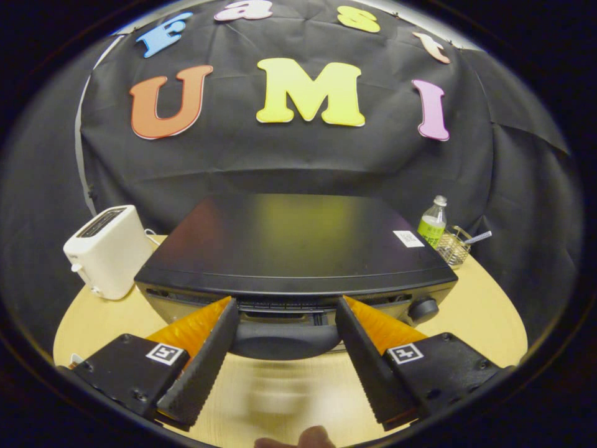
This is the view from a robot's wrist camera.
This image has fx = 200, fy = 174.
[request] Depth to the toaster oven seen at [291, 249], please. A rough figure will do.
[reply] 0.19 m.
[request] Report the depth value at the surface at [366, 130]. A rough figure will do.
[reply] 0.56 m.
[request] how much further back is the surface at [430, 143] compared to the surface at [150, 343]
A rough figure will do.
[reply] 0.52 m.
